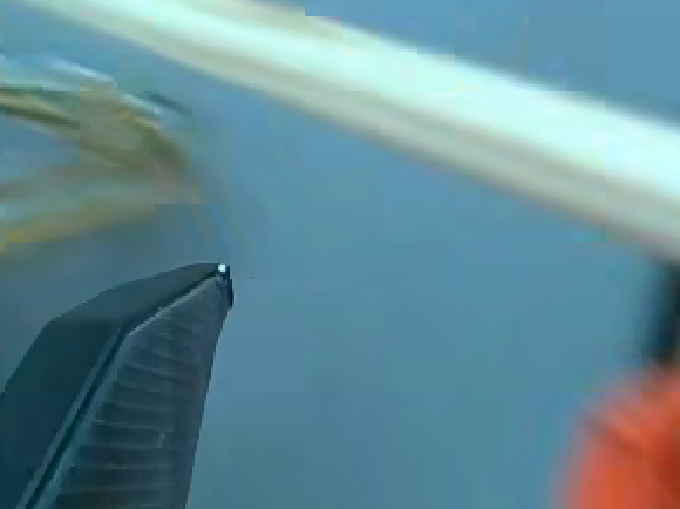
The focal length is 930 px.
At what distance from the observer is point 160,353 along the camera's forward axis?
0.09 meters

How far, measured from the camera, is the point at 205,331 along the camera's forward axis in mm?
102

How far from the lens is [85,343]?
7.9 centimetres

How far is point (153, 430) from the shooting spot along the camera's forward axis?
0.08 m

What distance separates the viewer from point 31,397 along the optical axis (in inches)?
2.92

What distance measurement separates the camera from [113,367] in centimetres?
7.5
